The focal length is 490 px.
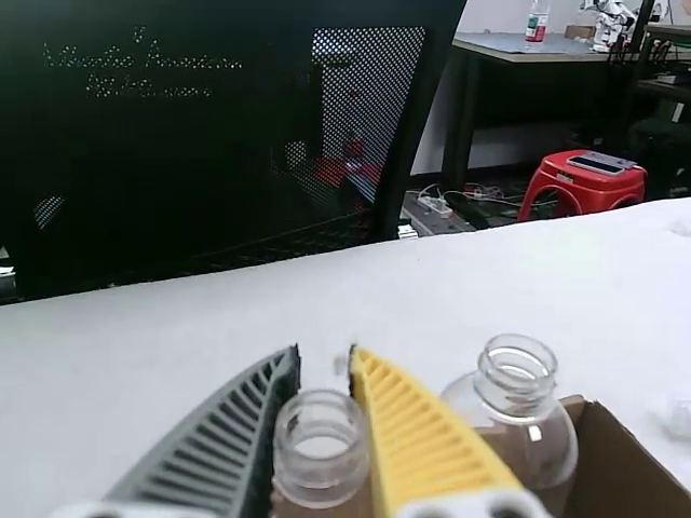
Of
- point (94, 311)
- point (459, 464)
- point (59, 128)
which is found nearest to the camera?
point (459, 464)

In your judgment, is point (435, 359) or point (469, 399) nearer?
point (469, 399)

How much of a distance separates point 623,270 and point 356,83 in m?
0.312

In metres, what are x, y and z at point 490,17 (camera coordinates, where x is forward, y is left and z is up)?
(2.129, -0.623, 1.054)

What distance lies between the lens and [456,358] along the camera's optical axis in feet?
1.011

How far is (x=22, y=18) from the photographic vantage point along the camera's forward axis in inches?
14.74

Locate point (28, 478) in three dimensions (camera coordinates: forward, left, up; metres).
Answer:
(0.236, 0.155, -0.107)

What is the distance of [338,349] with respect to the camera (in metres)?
0.316

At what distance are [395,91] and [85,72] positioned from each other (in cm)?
30.4

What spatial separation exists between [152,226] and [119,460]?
35.1 cm

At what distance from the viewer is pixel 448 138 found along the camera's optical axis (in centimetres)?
239.6

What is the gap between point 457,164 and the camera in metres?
2.367

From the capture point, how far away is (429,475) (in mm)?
81

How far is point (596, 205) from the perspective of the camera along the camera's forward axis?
1470 millimetres

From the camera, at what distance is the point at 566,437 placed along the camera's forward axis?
143 millimetres

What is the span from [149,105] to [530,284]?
38.0 cm

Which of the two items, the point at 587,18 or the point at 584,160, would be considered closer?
the point at 584,160
